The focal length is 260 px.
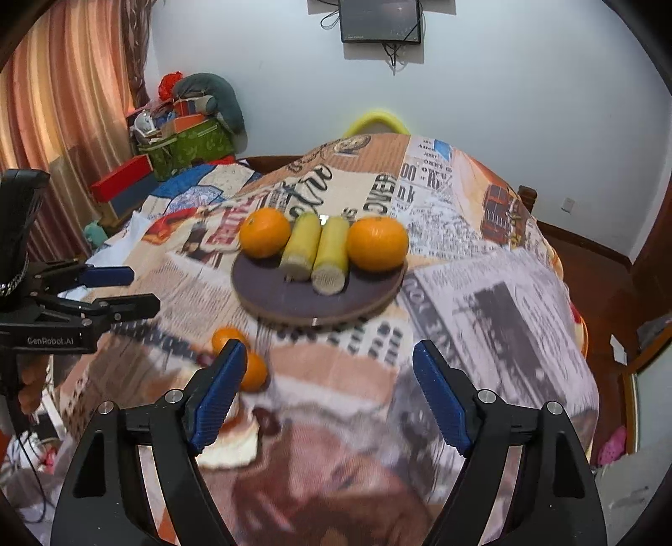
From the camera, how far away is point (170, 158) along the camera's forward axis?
127.6 cm

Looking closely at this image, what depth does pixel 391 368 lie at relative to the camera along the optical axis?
205 mm

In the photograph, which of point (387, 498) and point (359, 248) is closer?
point (387, 498)

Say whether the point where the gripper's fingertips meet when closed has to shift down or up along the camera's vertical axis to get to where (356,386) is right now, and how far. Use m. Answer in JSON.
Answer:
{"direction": "down", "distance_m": 0.050}

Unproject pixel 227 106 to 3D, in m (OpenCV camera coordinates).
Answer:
(-0.632, -1.076, 1.273)

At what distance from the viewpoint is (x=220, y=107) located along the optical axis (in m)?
1.272

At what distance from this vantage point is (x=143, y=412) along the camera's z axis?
6.1 cm

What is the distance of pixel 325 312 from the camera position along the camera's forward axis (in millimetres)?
242

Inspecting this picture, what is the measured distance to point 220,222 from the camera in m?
0.376

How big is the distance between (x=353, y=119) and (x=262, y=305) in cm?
138.6

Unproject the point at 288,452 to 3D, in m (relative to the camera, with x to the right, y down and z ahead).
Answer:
(-0.029, 0.127, 0.158)

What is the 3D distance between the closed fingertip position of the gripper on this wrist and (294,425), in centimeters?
9.2

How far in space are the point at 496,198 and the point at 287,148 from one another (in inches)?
55.48

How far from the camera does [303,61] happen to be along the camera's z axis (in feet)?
3.500

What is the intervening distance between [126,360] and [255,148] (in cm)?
171.2

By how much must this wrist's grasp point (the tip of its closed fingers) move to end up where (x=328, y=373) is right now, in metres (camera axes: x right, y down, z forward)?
(-0.001, 0.042, 0.077)

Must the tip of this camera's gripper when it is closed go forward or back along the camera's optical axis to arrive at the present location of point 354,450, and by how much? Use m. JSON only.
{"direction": "forward", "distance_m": 0.028}

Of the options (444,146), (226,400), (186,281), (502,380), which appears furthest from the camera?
(444,146)

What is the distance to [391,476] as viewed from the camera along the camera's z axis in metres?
0.139

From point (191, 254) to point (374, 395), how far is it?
285 millimetres

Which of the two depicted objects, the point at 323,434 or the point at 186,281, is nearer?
the point at 323,434

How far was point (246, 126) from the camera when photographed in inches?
57.88

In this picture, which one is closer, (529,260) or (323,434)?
(323,434)

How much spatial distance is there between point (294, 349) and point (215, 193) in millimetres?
848

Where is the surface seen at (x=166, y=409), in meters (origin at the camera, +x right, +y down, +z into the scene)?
(-0.051, 0.041, 0.062)

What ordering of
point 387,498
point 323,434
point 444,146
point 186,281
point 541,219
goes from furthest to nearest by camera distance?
1. point 541,219
2. point 444,146
3. point 186,281
4. point 323,434
5. point 387,498

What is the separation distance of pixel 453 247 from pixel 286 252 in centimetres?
22.4
